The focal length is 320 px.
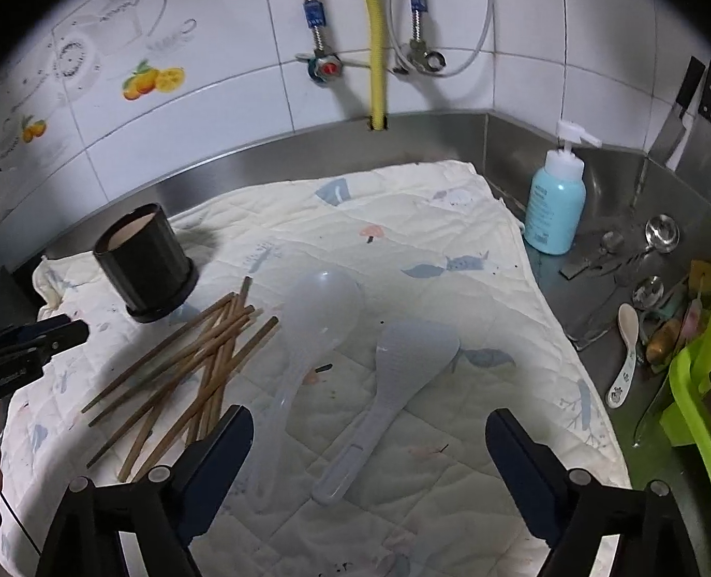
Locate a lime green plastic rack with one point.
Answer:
(686, 385)

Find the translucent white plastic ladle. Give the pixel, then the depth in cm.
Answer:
(314, 319), 27.5 cm

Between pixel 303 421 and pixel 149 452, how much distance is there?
0.470 feet

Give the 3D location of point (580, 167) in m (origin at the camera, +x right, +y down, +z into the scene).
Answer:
(0.234, -0.134, 0.252)

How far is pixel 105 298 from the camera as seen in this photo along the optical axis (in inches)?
15.38

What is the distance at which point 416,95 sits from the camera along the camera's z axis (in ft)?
1.350

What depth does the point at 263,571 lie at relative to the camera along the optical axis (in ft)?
0.420

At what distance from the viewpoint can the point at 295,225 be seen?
1.375 feet

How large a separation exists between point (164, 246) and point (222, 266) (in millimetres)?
84

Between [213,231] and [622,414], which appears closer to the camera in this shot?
[622,414]

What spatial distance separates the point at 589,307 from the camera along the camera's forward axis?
0.260 metres

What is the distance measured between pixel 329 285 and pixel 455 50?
1.300ft

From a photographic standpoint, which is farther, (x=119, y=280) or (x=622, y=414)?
(x=119, y=280)

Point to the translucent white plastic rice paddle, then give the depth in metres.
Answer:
(397,370), 0.232 metres

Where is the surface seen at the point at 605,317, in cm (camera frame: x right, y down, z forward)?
(25.5, 2.4, 24.8)

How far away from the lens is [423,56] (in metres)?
0.321

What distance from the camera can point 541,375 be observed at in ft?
0.683

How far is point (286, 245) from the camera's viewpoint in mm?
380

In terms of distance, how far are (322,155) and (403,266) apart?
0.727 feet

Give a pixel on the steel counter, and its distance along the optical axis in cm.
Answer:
(599, 190), 32.9 cm

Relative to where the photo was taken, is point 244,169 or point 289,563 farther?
point 244,169

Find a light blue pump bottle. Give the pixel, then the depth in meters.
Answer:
(555, 205), 0.280 meters
